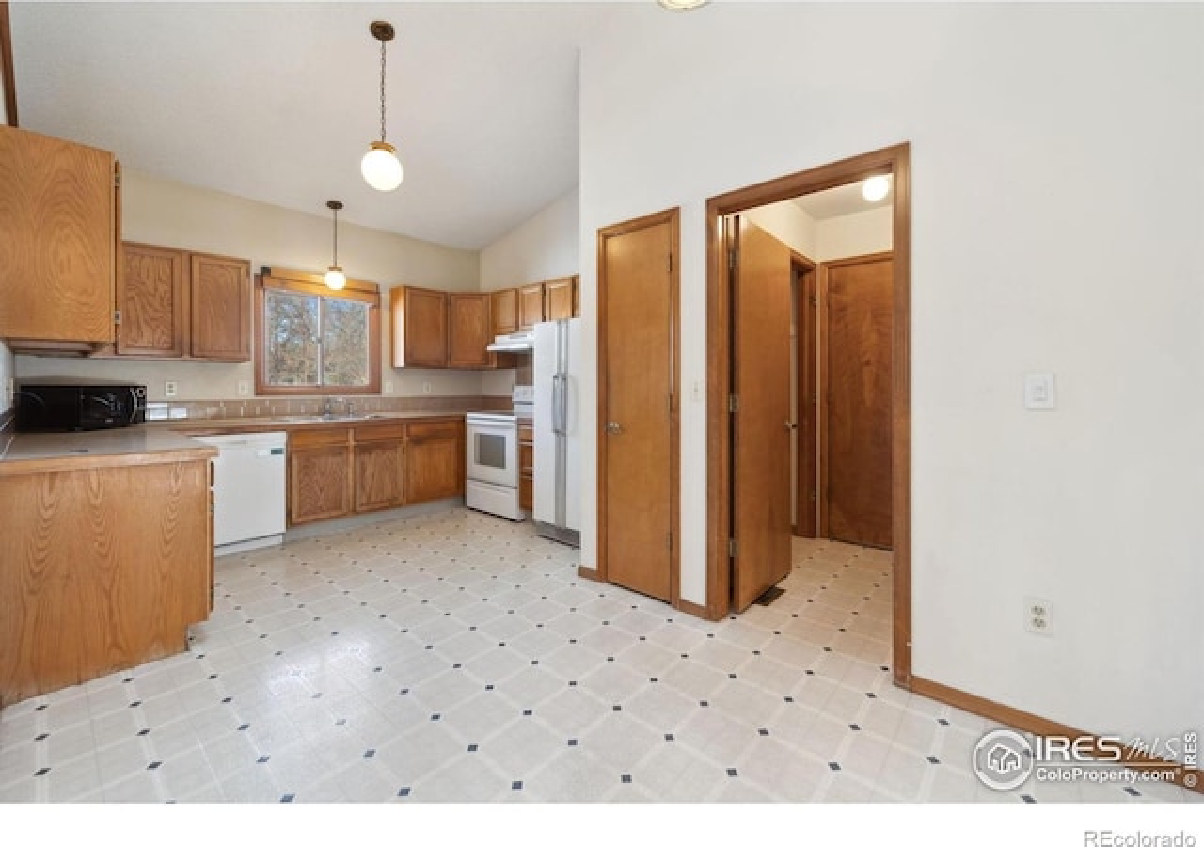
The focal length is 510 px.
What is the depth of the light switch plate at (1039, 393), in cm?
172.0
